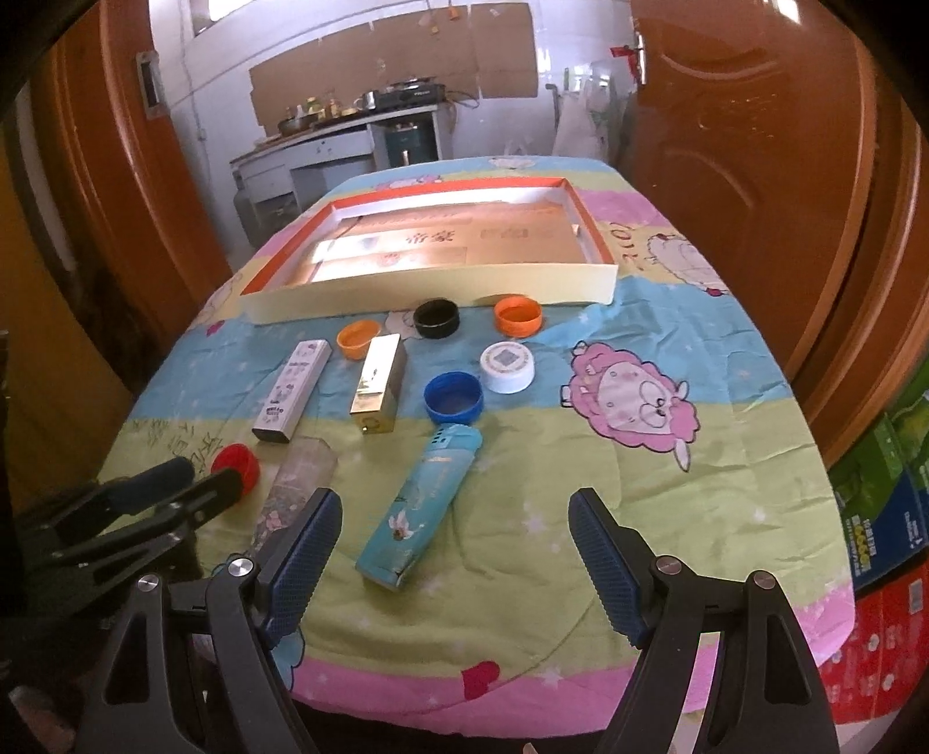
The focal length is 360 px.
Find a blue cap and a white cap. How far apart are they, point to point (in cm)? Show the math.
Blue cap: pixel (453, 395), depth: about 19.0 cm
White cap: pixel (508, 366), depth: about 19.1 cm
Offset in the image plane: about 3.4 cm
Depth offset = 19.1 - 19.0 = 0.1 cm
Distance = sqrt(offset in the image plane^2 + depth offset^2) = sqrt(3.4^2 + 0.1^2) = 3.4 cm
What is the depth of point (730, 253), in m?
0.510
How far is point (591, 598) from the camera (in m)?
0.120
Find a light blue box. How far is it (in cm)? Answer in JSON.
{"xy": [421, 502], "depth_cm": 14.7}
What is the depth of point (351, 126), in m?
1.329
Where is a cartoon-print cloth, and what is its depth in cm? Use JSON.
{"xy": [638, 464], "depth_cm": 15.6}
